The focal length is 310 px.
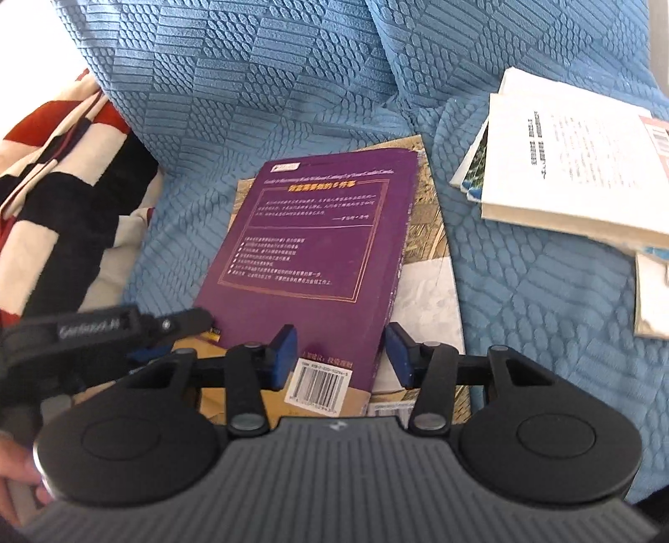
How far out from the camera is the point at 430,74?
0.836 ft

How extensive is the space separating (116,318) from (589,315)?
0.253m

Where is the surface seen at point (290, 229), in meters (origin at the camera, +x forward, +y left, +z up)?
(0.230, 0.036, 0.025)

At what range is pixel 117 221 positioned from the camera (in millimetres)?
338

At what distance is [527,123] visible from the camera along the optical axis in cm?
19.5

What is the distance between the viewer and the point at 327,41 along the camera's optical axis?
26.3 centimetres

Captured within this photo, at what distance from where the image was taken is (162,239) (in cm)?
31.7

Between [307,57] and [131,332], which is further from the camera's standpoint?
[307,57]

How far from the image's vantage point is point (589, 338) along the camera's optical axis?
128 mm

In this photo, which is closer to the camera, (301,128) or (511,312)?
(511,312)

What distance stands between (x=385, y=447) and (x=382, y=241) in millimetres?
154

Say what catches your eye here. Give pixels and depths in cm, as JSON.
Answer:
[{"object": "blue textured cover", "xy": [251, 84], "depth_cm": 31.5}, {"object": "tan book", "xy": [430, 234], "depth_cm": 19.6}, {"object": "purple book", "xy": [317, 234], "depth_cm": 21.7}]

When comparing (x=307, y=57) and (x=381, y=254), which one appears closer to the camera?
(x=381, y=254)

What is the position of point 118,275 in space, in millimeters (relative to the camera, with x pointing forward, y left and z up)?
(327, 286, -18)

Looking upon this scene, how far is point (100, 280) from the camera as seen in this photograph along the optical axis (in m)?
0.304

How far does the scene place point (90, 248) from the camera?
29.7 cm

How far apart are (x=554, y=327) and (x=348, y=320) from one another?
0.121 meters

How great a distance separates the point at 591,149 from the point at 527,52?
0.161m
